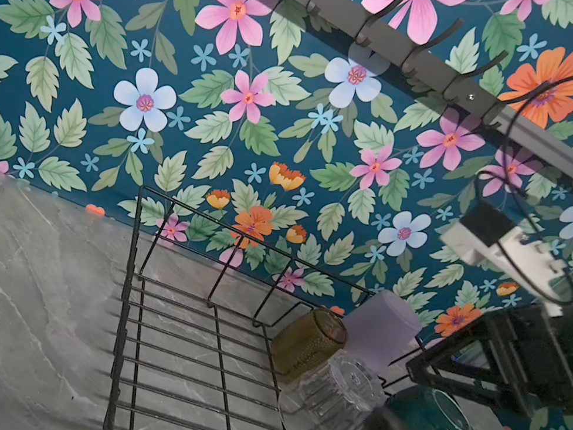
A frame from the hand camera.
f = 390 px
measured distance the spot at x=393, y=339 to the spot at x=521, y=222 (mm):
401
the spot at x=572, y=320 z-depth (mm):
349
sensor-to-spot at x=521, y=222 distance (mm):
828
the spot at x=172, y=85/the spot at x=60, y=354 closer to camera:
spot at x=60, y=354
the spot at x=61, y=212 range from camera (mm):
514
